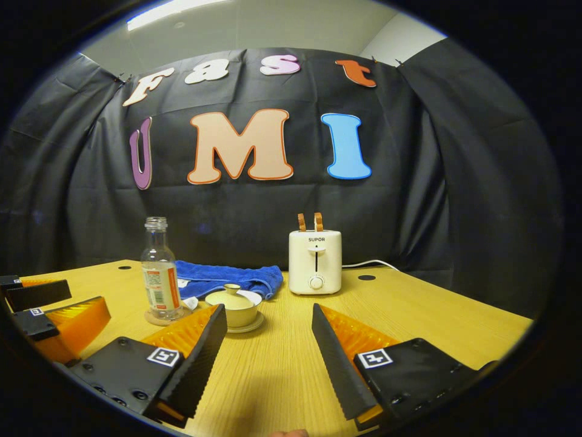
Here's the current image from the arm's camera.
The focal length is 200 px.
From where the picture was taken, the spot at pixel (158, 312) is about 24.7 cm away.
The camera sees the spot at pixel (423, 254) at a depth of 65.6 cm.
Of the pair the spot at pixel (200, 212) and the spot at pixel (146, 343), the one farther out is the spot at pixel (200, 212).
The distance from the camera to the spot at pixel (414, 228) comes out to 64.6 cm.
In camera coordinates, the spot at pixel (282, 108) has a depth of 65.2 cm.
